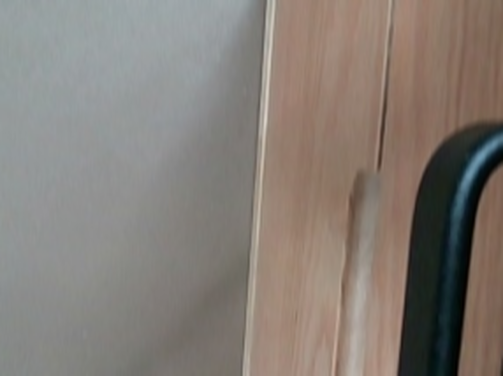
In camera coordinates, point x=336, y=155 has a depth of 25.4 centimetres.
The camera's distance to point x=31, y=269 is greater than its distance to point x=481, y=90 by 17.0 centimetres.
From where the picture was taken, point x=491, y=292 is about 15.0 centimetres away.
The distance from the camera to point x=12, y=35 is 32.5 centimetres.
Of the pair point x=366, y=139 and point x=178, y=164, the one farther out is point x=178, y=164.
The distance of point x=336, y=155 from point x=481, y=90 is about 9.3 centimetres.
